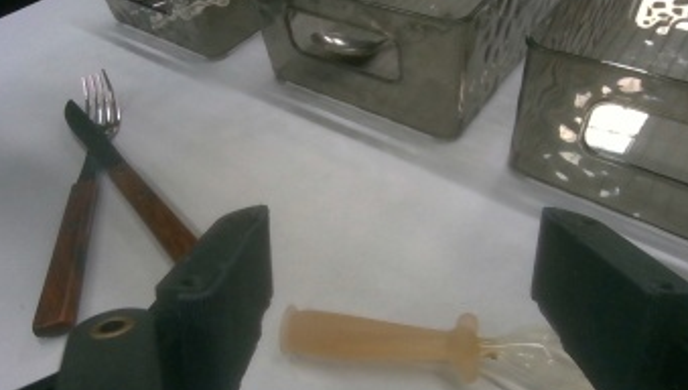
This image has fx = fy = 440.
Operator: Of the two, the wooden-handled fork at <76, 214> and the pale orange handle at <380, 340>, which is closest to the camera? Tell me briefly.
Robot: Closer: the pale orange handle
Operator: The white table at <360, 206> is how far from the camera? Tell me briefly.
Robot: That's 24.0 cm.
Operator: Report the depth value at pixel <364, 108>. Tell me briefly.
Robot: Roughly 28.8 cm from the viewpoint.
